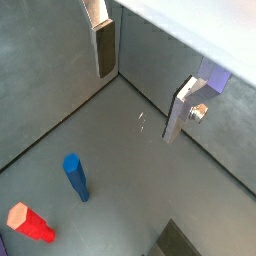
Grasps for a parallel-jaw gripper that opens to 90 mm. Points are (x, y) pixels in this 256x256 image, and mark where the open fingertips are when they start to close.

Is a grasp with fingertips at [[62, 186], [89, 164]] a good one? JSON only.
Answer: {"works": true}

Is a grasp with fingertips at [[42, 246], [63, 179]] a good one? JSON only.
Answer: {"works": false, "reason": "finger_hits_object"}

